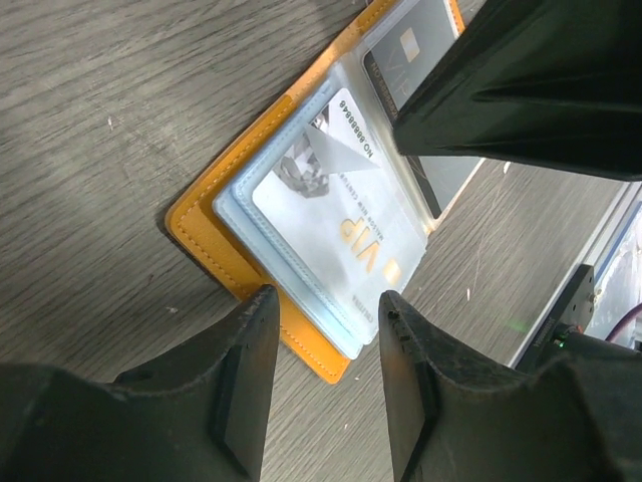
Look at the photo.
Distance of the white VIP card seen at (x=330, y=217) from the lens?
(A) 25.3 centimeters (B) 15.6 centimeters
B
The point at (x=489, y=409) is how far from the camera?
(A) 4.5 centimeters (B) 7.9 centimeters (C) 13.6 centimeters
A
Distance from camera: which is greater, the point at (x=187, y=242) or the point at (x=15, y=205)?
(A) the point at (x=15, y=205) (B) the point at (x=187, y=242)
B
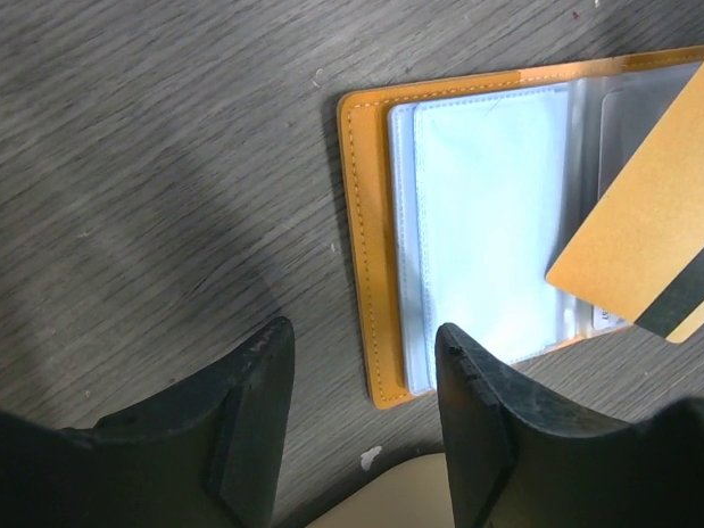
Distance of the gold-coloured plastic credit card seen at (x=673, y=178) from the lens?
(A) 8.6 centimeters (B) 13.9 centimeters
B
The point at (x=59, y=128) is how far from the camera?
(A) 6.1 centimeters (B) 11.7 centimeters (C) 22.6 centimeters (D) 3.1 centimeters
B
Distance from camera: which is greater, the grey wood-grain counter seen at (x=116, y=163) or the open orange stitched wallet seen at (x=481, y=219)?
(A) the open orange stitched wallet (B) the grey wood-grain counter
A
